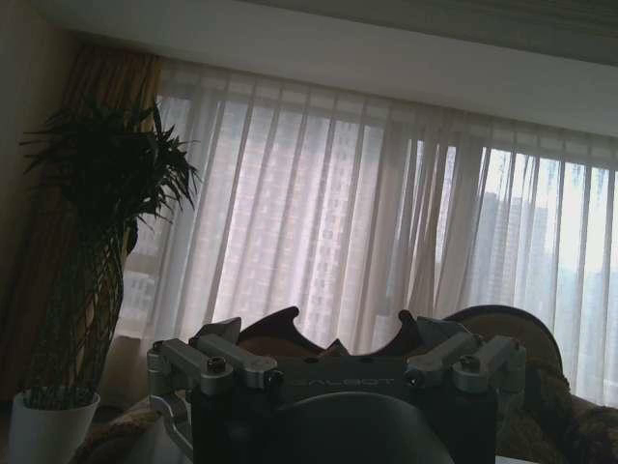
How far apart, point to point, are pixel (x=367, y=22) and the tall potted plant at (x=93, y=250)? 1.62 meters
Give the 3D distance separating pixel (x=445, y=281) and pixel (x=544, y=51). 1.39 meters
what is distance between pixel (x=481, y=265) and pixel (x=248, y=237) 1.55 meters
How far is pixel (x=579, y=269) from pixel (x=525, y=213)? 0.50 meters
